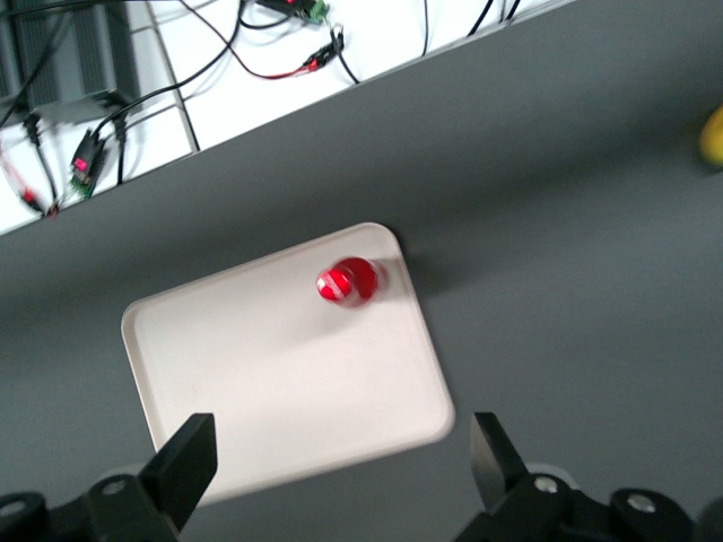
Give a pixel on the tray, and its distance along the optical axis in cm. [260, 373], 54.2 centimetres
Can you tell if the spot at [686, 225] is more than 100 centimetres away from the camera? Write 1 for yes and 0 for no. 0
Quick one: depth of the spot at [560, 361]? Tell me briefly. 49.9 centimetres, roughly.
